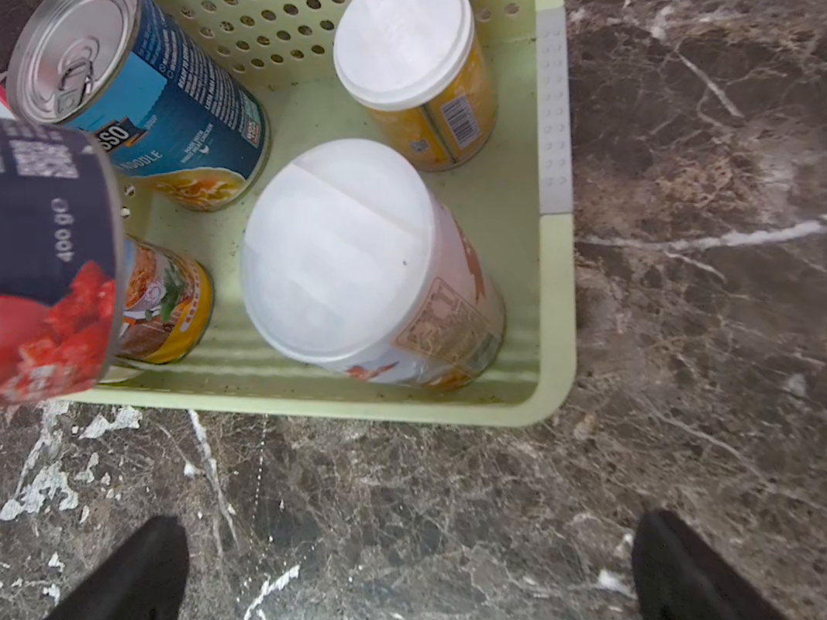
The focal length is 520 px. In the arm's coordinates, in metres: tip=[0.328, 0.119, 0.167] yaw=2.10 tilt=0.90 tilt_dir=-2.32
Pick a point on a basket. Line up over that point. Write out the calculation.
Basket: at (551, 307)
Where the gripper would land: (526, 506)
Error right in the image ≈ 0.025 m
Error up in the image ≈ 0.058 m
Image right, in the arm's axes = (cos(yaw), sin(yaw)) = (cos(2.10), sin(2.10)) = (-0.505, 0.863)
Image up, in the arm's axes = (-sin(yaw), cos(yaw)) = (-0.863, -0.505)
Move = error right × image right + error up × image up = 0.025 × (-0.505, 0.863) + 0.058 × (-0.863, -0.505) = (-0.063, -0.008) m
New position = tip + move = (0.328, 0.119) + (-0.063, -0.008) = (0.265, 0.111) m
Length of the move = √((-0.063)² + (-0.008)²) = 0.064 m
Lined up before moving (within 0.02 m)? 0.064 ≥ 0.02, so no
